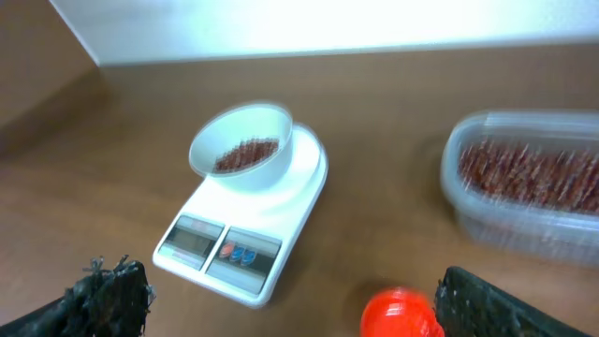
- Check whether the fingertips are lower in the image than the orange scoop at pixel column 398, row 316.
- Nope.
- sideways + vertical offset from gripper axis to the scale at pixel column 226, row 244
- Aligning the claw with the scale at pixel column 226, row 244 in the gripper's own frame takes 76 mm to the left and 136 mm down.
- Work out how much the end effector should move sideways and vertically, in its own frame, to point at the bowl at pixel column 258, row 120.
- The alignment correction needed for the bowl at pixel column 258, row 120 in gripper coordinates is 50 mm to the left and 34 mm down.
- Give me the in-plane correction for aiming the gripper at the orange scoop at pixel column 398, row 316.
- Shift 77 mm to the right and 128 mm down.
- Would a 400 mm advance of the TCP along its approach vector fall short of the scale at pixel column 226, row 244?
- nope
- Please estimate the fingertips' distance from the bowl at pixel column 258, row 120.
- Approximately 309 mm.
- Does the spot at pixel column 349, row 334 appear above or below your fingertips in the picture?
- The spot at pixel column 349, row 334 appears below the fingertips in the picture.
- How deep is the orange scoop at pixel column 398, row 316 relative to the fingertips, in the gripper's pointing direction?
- 91 mm.
